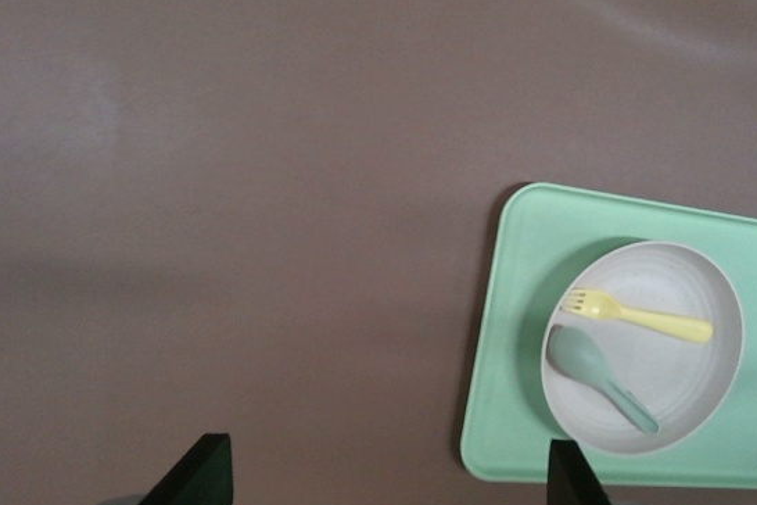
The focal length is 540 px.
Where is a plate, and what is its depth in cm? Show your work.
Location: (680, 378)
Endpoints: (642, 242), (642, 452)
Span in the image = 452 - 242 = 210 px
Real span: about 19.5 cm
Distance = focal length * real span / span in the image = 540 * 19.5 / 210 = 50.1 cm
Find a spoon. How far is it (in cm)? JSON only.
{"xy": [576, 355], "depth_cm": 46.1}
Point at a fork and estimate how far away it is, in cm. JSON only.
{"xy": [594, 304], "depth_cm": 46.9}
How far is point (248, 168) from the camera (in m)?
0.406
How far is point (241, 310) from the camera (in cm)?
42.3
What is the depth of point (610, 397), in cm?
48.6
